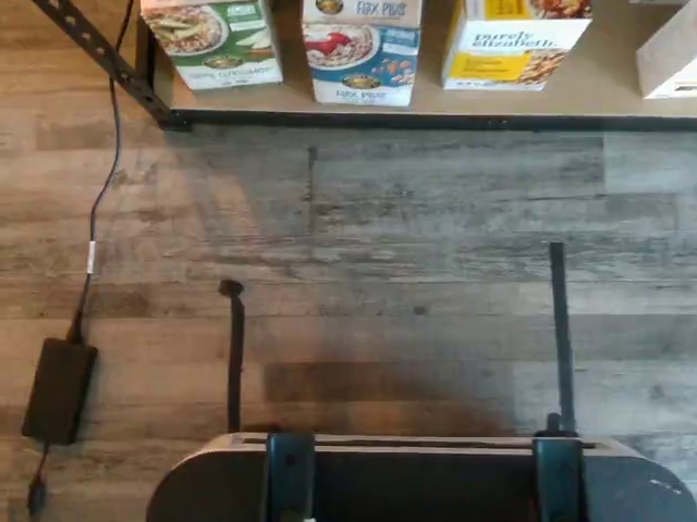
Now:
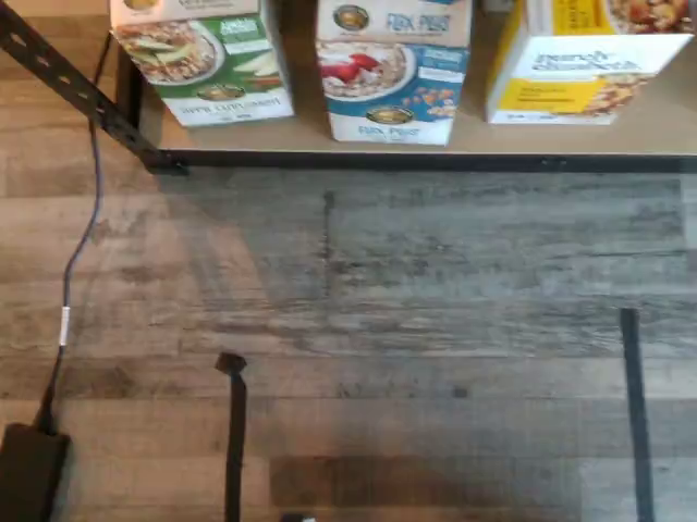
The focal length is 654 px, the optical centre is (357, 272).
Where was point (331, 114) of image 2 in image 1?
[314, 80]
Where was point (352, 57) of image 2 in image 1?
[330, 34]
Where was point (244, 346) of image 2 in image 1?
[241, 274]
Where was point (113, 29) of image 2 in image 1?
[142, 12]
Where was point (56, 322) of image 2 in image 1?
[83, 255]
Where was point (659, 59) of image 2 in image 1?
[571, 38]
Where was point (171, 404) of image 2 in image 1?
[182, 321]
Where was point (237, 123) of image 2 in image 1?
[236, 87]
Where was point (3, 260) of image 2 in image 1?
[36, 203]
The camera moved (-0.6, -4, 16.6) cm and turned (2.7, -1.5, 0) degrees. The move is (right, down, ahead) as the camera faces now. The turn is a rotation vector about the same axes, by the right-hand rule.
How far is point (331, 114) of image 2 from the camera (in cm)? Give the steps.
Same point in image 1: (314, 80)
Lens distortion: small
Without the rotation = (314, 80) rotated by (-2.7, 1.5, 0) degrees = (332, 113)
Parallax in x = 332 - 331 = 1 px, too small to triangulate
Depth ≈ 65.8 cm
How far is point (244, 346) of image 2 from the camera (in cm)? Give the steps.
Same point in image 1: (241, 274)
Lens distortion: small
Without the rotation = (241, 274) rotated by (-2.7, 1.5, 0) degrees = (258, 305)
Parallax in y = 305 - 346 = -41 px
Pixels from centre = 305 - 272 = 33 px
Depth = (focal length × move down - pixels from centre × move ahead) / parallax = (654 × (-4) - 33 × 16.6) / (-41) = (-2616 - 547.8) / (-41) = -3163.8 / (-41) = 77.2 cm
